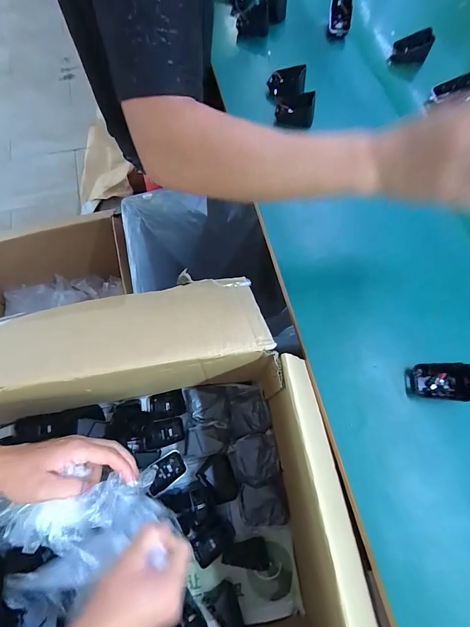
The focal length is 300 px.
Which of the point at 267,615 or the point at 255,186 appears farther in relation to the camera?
the point at 267,615

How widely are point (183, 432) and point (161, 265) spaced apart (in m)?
0.442

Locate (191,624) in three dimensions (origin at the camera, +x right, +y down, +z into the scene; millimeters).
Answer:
(-64, 459, 449)

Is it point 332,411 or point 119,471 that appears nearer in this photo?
point 119,471

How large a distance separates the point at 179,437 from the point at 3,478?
26.3cm

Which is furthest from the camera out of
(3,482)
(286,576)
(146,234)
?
(146,234)

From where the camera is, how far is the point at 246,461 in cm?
50.0

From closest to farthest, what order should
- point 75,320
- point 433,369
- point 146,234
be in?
point 433,369 < point 75,320 < point 146,234

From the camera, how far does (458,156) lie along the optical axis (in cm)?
28.3

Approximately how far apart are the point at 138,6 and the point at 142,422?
52.4 centimetres

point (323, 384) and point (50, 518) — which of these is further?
point (323, 384)

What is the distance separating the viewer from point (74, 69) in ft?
5.214

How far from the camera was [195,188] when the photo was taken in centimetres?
38.9

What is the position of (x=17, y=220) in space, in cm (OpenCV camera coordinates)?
(-97.1, -41.7, 135.8)

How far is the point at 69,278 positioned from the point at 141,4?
88.7 centimetres

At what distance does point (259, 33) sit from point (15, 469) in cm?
84.4

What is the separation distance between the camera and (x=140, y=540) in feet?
1.070

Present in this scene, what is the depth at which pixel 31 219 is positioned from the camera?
4.435ft

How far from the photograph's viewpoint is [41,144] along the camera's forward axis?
1554 millimetres

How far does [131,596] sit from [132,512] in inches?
2.82

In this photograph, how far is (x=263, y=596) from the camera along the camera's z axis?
1.532 ft

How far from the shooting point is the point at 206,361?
0.360 m

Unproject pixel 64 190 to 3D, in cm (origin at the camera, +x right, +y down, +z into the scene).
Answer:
(-78.6, -56.5, 140.2)
